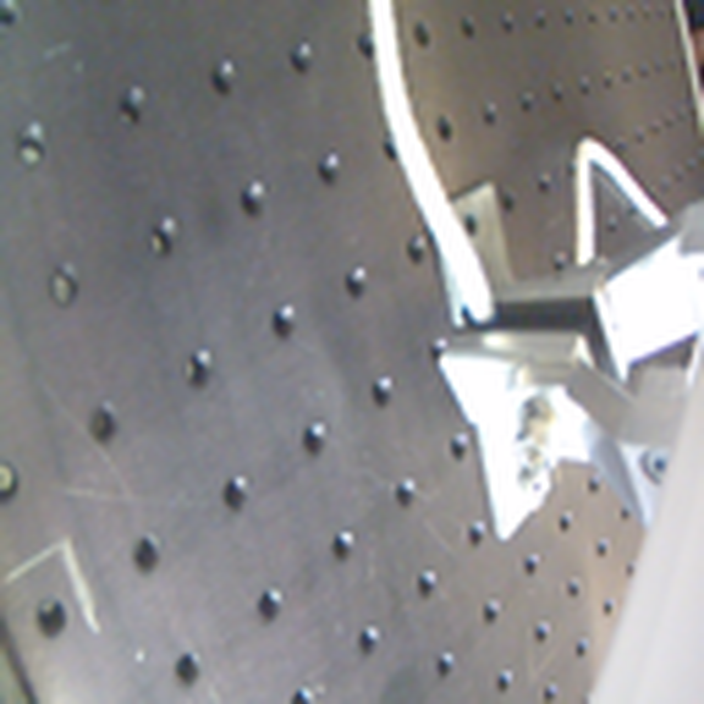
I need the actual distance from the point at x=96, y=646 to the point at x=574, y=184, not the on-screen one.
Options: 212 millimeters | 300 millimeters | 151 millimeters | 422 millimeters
212 millimeters
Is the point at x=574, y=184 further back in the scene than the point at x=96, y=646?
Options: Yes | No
Yes
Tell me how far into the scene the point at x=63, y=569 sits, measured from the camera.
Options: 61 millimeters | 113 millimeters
113 millimeters
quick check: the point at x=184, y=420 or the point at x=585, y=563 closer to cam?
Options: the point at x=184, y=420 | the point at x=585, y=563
the point at x=184, y=420
